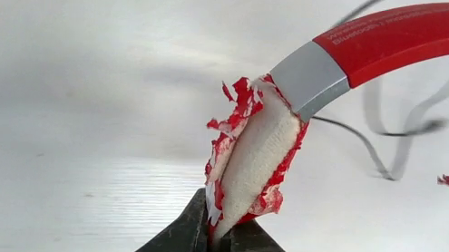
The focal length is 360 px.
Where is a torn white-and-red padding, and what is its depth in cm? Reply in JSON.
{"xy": [258, 142], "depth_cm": 8.7}
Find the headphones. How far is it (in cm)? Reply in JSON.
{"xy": [368, 46], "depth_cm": 8.5}
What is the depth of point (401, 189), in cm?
39.2
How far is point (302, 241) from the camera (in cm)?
36.1
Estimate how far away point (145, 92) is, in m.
0.277
